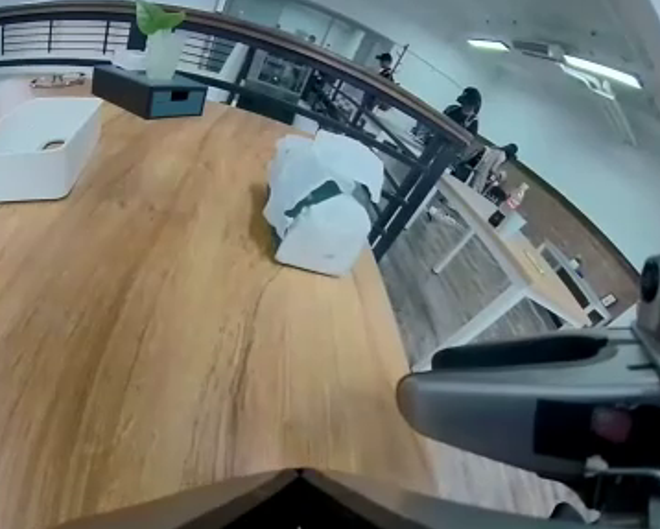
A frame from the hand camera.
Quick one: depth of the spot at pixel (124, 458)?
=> The z-distance from the camera to the spot at pixel (124, 458) is 0.107 metres.
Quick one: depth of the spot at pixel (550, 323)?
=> The z-distance from the camera to the spot at pixel (550, 323) is 3.399 metres.
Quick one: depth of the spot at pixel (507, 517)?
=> The z-distance from the camera to the spot at pixel (507, 517) is 0.050 metres.
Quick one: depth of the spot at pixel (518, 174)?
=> The z-distance from the camera to the spot at pixel (518, 174) is 4.790 metres.
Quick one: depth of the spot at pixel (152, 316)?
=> The z-distance from the camera to the spot at pixel (152, 316) is 0.186 metres.
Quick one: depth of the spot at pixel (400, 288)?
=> The z-distance from the camera to the spot at pixel (400, 288) is 1.962 metres.
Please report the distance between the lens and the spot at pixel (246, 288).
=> From where the picture was taken, the spot at pixel (246, 288) is about 0.253 metres away.
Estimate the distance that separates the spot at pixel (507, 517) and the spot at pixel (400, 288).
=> The 3D distance between the spot at pixel (507, 517) and the spot at pixel (400, 288) comes to 1.966 metres.
